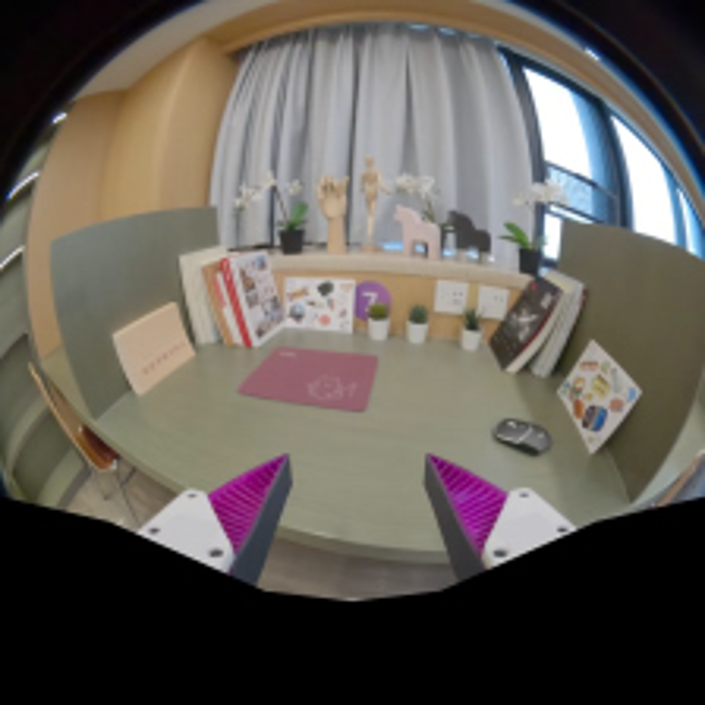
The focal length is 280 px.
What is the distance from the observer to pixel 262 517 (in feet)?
0.295

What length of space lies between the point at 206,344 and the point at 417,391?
0.595 meters

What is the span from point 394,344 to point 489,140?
922 millimetres

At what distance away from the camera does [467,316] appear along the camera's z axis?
26.39 inches

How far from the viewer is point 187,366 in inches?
24.00

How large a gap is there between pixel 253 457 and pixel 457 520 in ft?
1.164

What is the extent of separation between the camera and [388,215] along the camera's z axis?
102.8 centimetres

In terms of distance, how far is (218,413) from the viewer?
45.5cm

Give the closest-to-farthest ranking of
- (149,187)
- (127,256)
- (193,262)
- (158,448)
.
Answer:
1. (158,448)
2. (127,256)
3. (193,262)
4. (149,187)

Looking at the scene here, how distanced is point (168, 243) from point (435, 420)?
75.5 cm

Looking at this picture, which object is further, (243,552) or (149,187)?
(149,187)

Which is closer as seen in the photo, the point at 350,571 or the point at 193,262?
the point at 193,262

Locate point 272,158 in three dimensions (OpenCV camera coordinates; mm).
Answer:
(-330, -787, 884)

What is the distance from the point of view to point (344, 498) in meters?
0.313

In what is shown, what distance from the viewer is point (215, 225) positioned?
73.9 cm

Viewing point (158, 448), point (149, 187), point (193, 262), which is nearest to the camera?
point (158, 448)

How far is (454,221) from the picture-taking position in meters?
0.670

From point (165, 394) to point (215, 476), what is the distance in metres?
0.285

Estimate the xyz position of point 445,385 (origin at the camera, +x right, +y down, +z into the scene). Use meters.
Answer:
(0.190, 0.070, 0.544)

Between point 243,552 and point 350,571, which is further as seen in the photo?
point 350,571

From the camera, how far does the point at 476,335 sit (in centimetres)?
66.3

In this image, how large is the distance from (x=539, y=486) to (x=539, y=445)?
7.4 cm

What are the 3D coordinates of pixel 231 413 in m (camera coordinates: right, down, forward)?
(-0.221, 0.113, 0.458)
